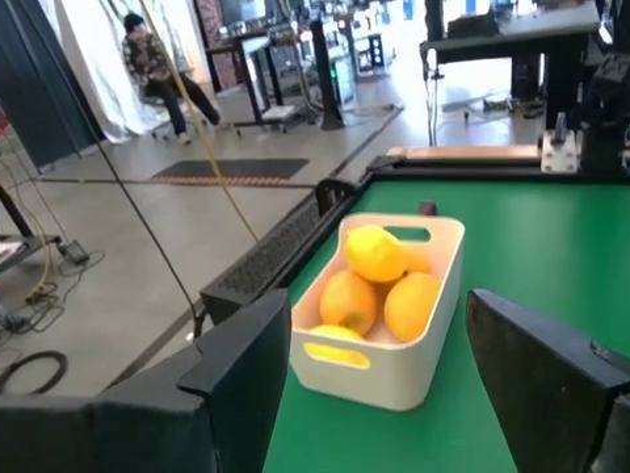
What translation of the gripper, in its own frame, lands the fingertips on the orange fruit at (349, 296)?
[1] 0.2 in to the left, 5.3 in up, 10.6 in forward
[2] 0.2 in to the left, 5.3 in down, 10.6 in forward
2
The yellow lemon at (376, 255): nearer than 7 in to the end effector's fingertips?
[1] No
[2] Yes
1
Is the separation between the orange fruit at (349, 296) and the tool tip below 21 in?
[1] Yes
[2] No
1
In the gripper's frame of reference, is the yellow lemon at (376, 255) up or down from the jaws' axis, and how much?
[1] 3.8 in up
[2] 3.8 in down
2
